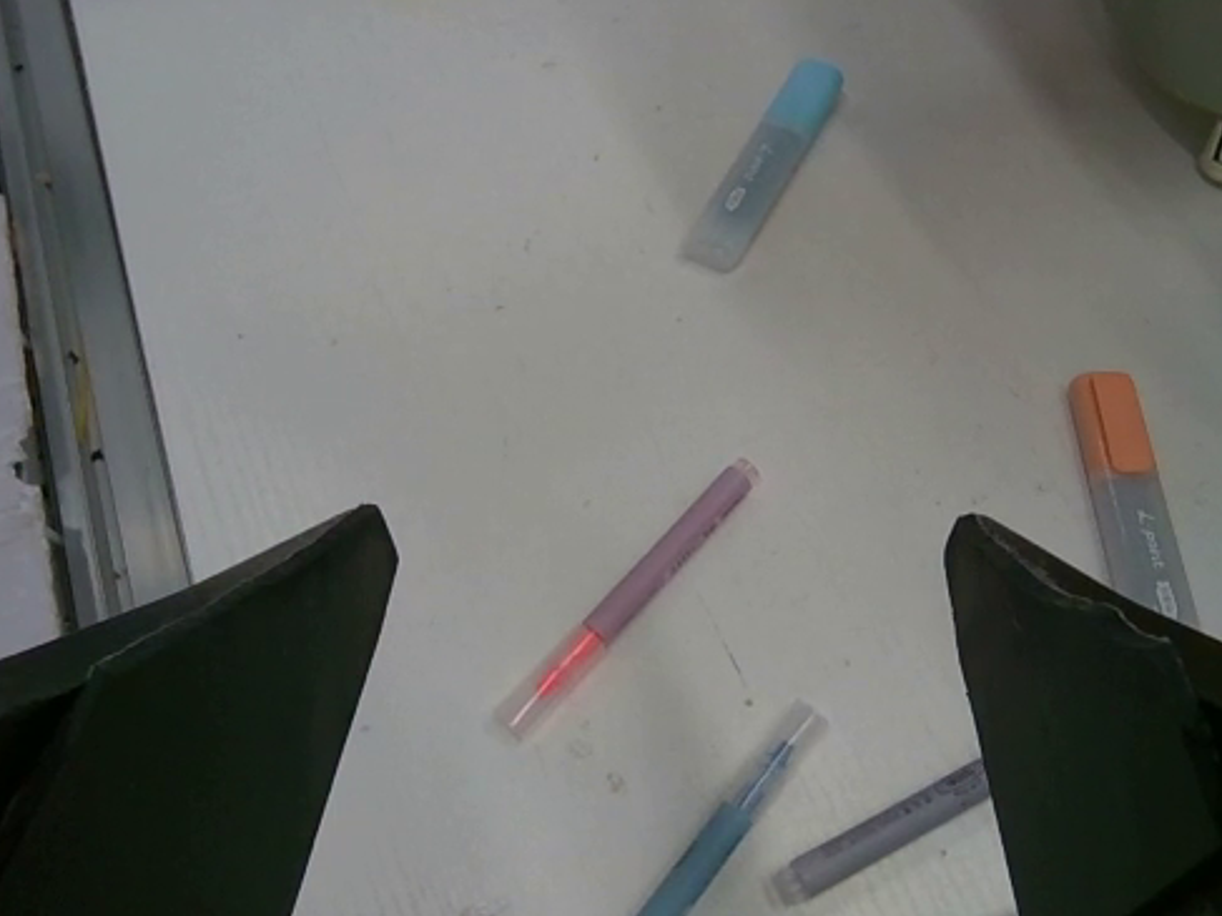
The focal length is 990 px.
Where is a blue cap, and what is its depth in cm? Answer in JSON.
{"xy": [811, 94], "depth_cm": 43.1}
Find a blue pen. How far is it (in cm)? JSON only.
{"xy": [738, 212], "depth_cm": 40.9}
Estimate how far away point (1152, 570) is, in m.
0.324
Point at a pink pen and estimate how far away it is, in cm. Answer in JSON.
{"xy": [626, 601], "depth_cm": 32.4}
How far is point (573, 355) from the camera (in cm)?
38.2
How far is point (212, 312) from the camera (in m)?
0.393
